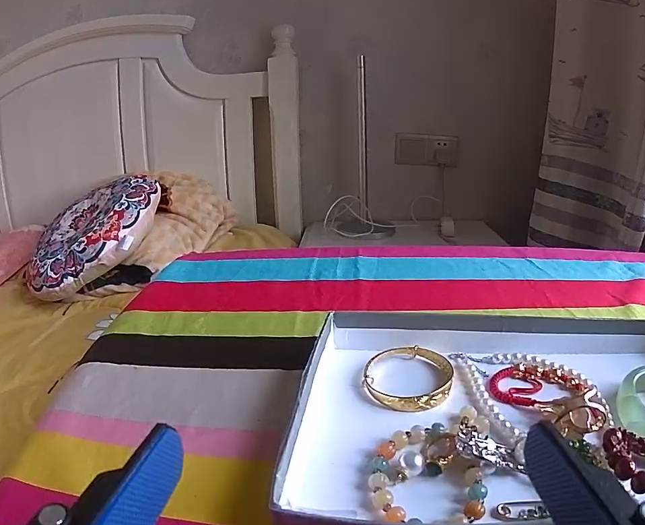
| nearest pick (pixel x=215, y=356, pixel x=571, y=100) | pixel x=215, y=356 |
| which nearer the small pin vs pixel x=287, y=391 | the small pin |
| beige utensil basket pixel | can't see any beige utensil basket |
